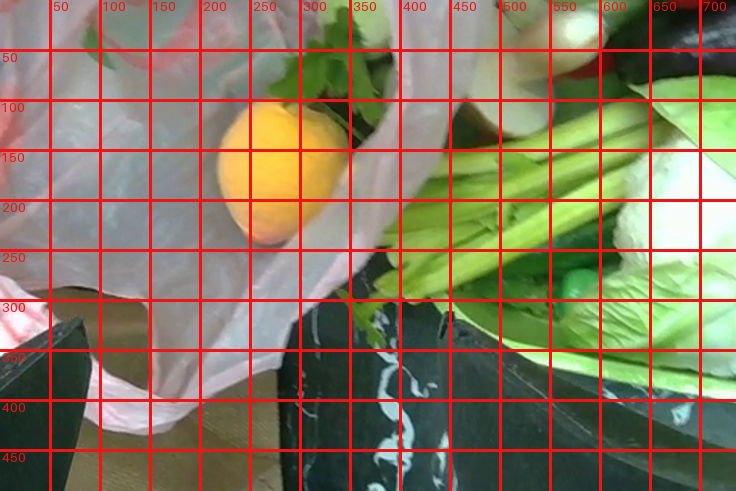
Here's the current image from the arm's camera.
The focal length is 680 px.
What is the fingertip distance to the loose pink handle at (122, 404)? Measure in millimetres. About 129 millimetres.
